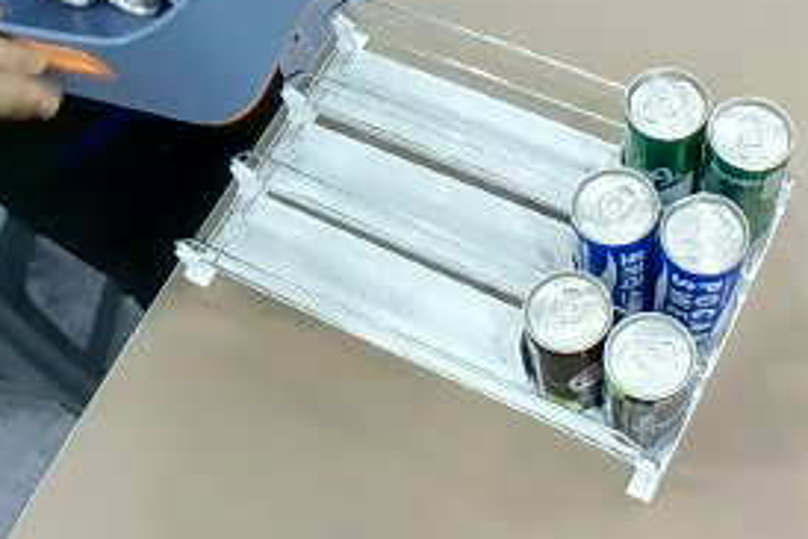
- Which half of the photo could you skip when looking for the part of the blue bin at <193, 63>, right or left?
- Right.
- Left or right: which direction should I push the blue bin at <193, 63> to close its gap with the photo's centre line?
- Right.
